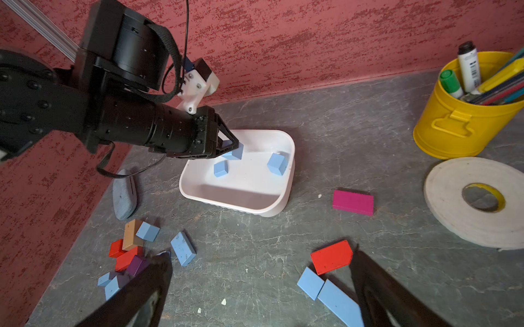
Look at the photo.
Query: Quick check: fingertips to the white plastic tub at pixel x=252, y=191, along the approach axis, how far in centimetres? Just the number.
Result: 26.6
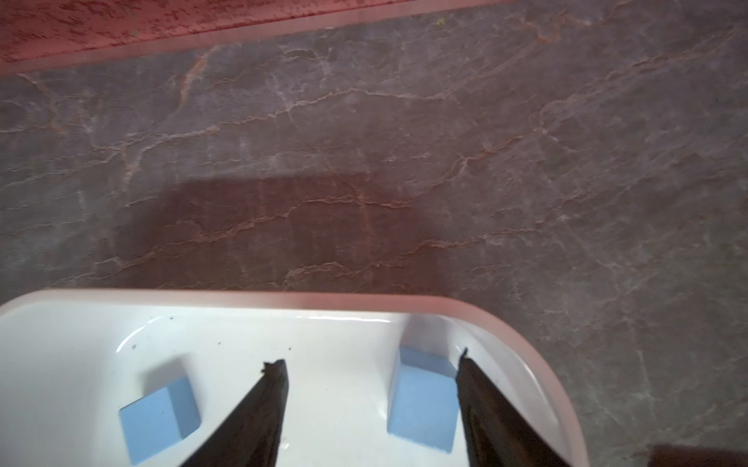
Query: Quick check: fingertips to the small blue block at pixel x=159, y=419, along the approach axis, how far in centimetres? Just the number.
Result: 2.0
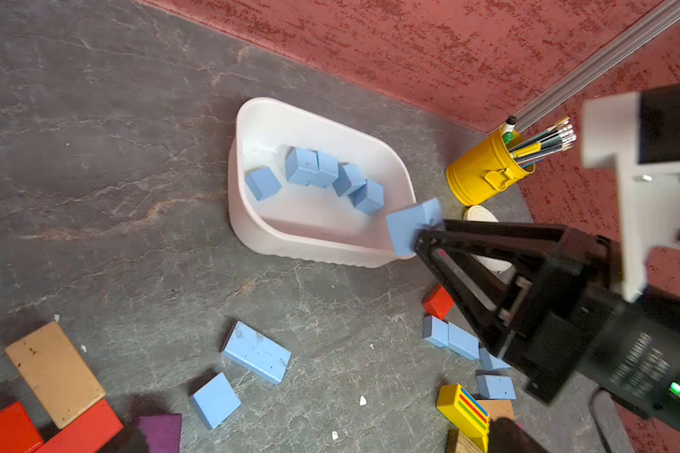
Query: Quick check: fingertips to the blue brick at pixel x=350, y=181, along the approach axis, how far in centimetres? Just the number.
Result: 37.8
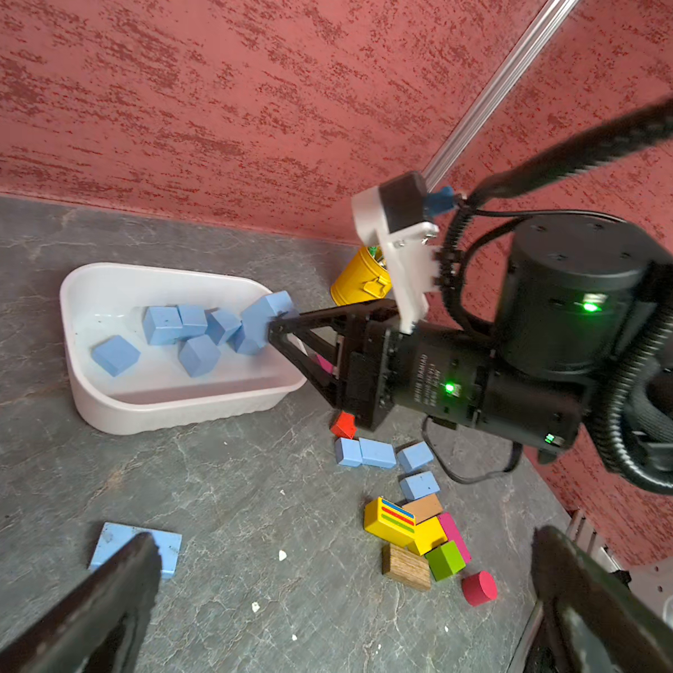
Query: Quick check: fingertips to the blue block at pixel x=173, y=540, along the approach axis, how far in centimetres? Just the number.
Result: 14.5
